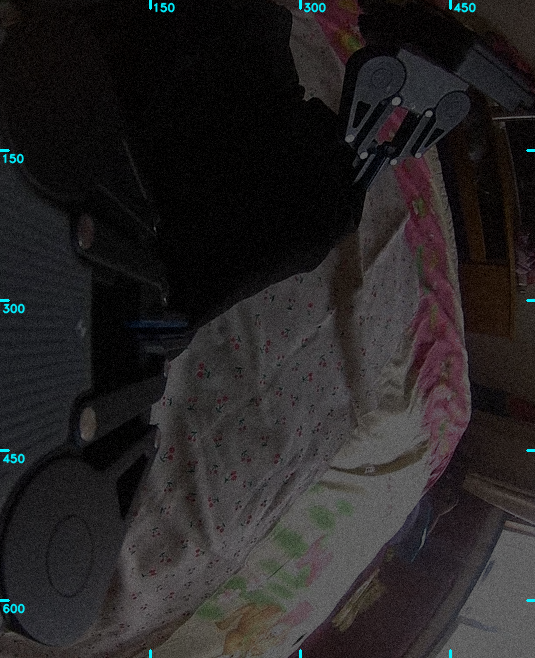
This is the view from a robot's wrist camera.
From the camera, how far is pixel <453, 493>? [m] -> 1.375 m
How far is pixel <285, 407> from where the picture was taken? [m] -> 0.375 m
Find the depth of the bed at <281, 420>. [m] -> 0.371 m
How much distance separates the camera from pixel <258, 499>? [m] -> 0.373 m
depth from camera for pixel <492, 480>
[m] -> 1.407 m
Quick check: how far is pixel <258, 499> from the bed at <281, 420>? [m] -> 0.113 m
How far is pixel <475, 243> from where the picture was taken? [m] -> 1.048 m
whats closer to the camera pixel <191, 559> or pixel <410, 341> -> pixel <191, 559>
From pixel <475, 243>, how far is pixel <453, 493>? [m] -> 1.263 m
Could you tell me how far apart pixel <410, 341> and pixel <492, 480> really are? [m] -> 1.558 m
